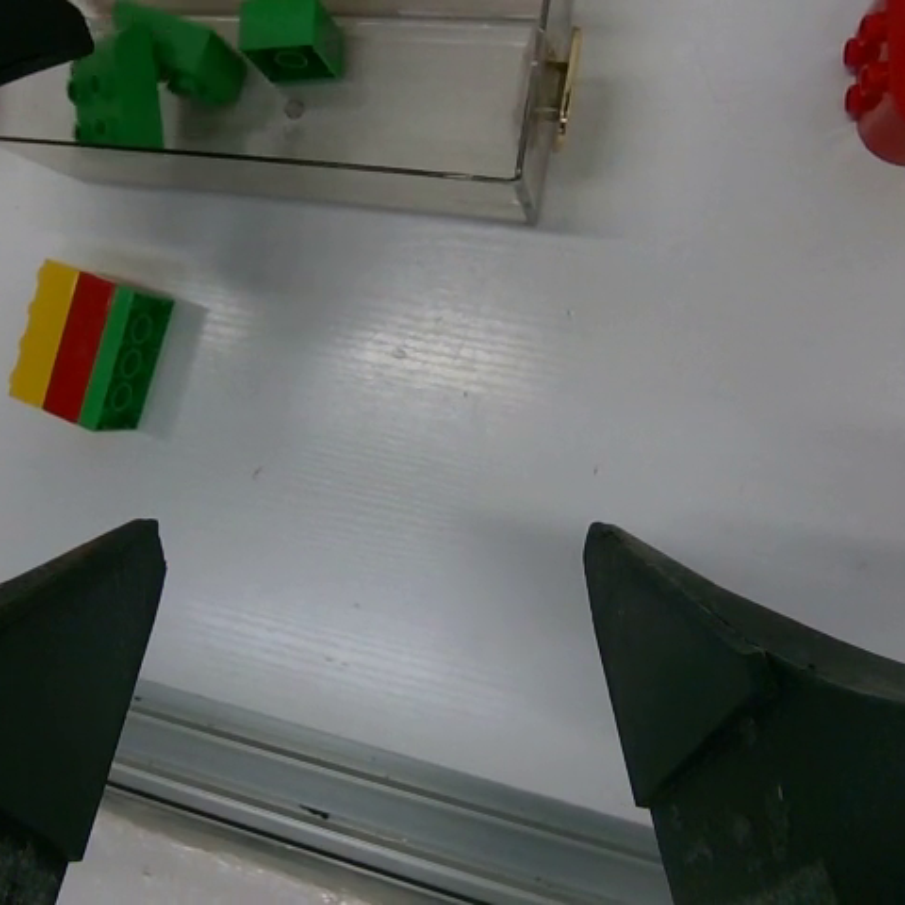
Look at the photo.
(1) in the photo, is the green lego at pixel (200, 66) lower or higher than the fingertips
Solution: higher
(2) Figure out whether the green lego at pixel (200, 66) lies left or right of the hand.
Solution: left
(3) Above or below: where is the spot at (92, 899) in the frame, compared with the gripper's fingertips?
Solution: below
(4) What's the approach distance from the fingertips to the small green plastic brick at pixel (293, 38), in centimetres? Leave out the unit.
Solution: 21.8
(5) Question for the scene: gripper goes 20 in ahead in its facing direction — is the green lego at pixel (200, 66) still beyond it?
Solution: no
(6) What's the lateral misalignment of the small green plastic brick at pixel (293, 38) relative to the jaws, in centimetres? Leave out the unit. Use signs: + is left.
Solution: +3.6
